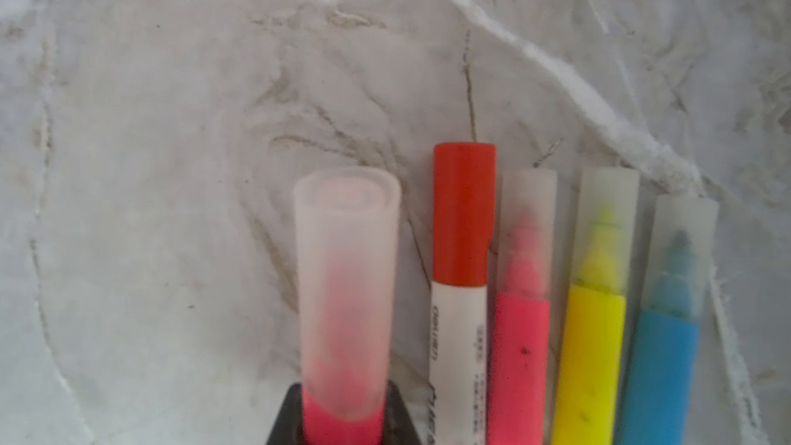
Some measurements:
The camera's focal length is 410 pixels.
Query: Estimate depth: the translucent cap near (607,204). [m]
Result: About 0.130 m
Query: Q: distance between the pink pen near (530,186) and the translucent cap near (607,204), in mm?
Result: About 26 mm
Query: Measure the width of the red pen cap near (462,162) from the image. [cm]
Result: About 1.7 cm
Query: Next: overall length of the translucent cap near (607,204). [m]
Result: About 0.037 m
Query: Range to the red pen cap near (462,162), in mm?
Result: About 116 mm
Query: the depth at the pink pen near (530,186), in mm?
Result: About 127 mm
